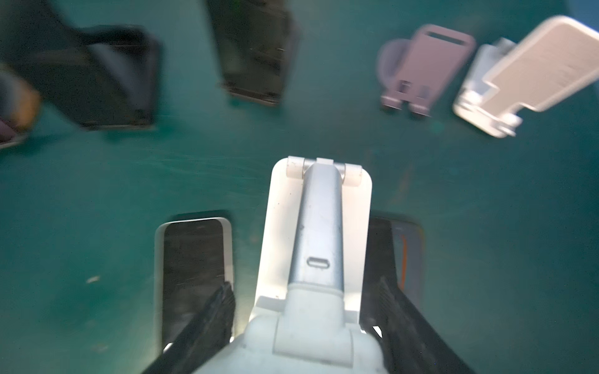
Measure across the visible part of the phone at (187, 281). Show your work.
Physical span ~ 8.1 cm
Edge pixels: (156, 282), (233, 281)
Span in the image = sqrt((233 - 156)**2 + (282 - 281)**2) = 77 px
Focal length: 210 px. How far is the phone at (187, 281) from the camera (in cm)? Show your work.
Distance from the camera = focal length * physical span / span in the image = 210 * 8.1 / 77 = 22.1 cm
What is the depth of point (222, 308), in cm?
8.5
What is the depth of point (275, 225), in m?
0.129
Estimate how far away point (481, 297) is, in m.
0.235
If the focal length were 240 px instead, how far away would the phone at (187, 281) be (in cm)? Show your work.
Distance from the camera = focal length * physical span / span in the image = 240 * 8.1 / 77 = 25.2 cm
